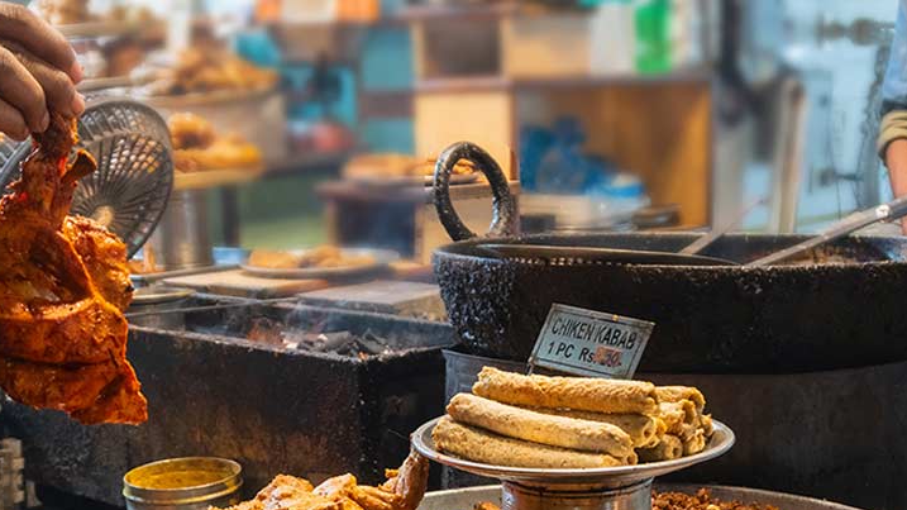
Along the camera's viewing axis, the metal pot is 1.8 metres out.
From where the picture was taken, the grilled chicken piece at (52, 290) is about 1.4 metres away.
The distance of the metal pot at (728, 298) from the grilled chicken piece at (52, 290) is about 0.6 metres.
